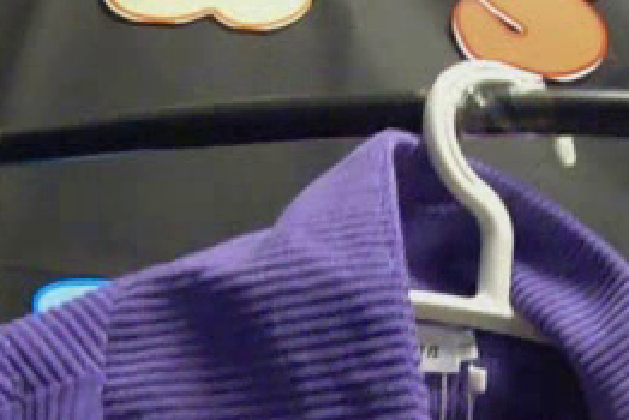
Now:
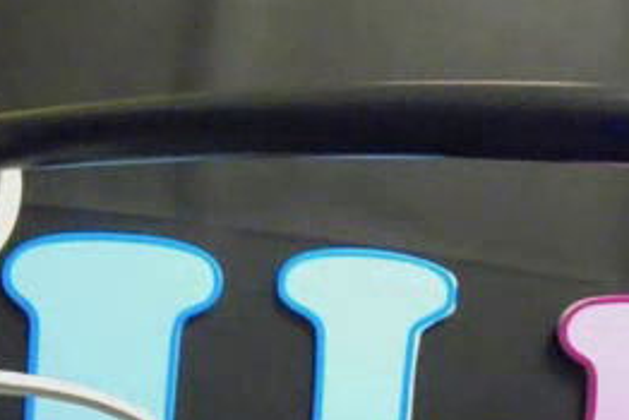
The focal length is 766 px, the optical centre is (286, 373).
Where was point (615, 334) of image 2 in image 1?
hidden
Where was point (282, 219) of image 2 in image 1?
[38, 257]
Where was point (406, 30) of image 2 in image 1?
[142, 108]
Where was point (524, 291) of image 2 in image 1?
hidden
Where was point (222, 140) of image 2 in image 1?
out of view
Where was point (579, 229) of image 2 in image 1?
hidden
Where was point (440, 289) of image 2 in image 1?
hidden
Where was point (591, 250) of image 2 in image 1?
hidden
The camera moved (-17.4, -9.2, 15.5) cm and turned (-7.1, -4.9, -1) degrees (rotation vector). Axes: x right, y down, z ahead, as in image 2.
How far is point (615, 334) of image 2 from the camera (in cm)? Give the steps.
Match in image 1: hidden, so can't triangulate
Estimated depth ≈ 54.1 cm
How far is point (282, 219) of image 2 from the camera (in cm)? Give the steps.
Match in image 1: (38, 257)
Lens distortion: too large to triangulate
Estimated depth ≈ 54.6 cm
